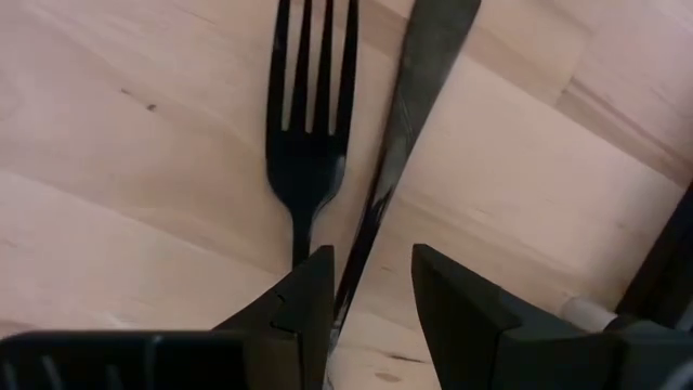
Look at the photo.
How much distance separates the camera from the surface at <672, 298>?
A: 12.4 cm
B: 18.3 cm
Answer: A: 12.4 cm
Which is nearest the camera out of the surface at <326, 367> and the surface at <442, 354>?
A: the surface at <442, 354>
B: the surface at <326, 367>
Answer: A: the surface at <442, 354>
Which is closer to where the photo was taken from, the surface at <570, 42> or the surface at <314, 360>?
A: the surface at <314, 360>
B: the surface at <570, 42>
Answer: A: the surface at <314, 360>
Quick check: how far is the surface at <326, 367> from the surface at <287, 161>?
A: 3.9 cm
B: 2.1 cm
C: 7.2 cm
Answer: C: 7.2 cm
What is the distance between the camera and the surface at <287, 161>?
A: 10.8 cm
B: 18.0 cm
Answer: A: 10.8 cm
